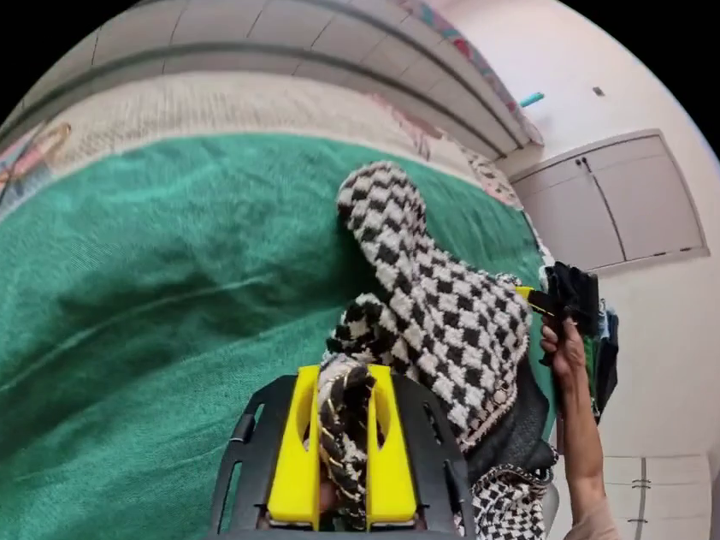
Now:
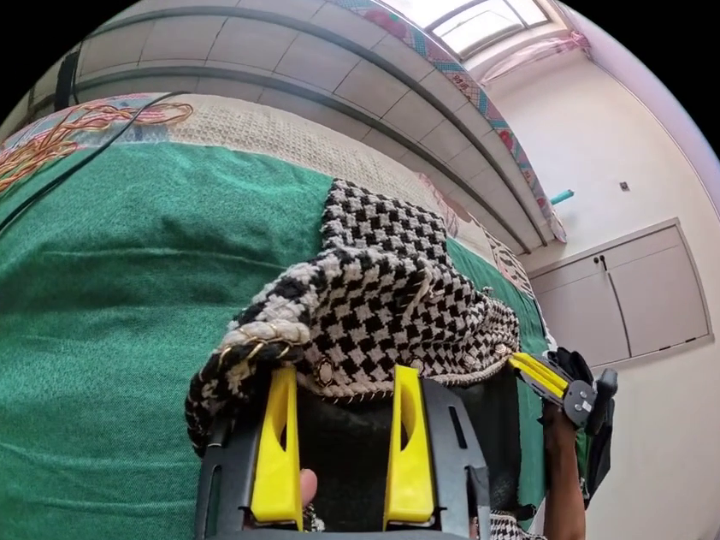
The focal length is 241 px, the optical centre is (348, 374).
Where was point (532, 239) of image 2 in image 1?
[506, 143]
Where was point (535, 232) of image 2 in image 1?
[509, 136]
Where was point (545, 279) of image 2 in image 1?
[528, 182]
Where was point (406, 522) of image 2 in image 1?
on the gripper
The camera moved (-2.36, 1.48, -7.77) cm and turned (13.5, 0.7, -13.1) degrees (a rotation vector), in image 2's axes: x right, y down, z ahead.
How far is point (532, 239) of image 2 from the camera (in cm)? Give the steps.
Same point in image 1: (506, 143)
Lens distortion: too large to triangulate
Estimated depth ≈ 179.2 cm
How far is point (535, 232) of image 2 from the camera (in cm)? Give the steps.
Same point in image 1: (509, 136)
Lens distortion: too large to triangulate
Estimated depth ≈ 165.8 cm
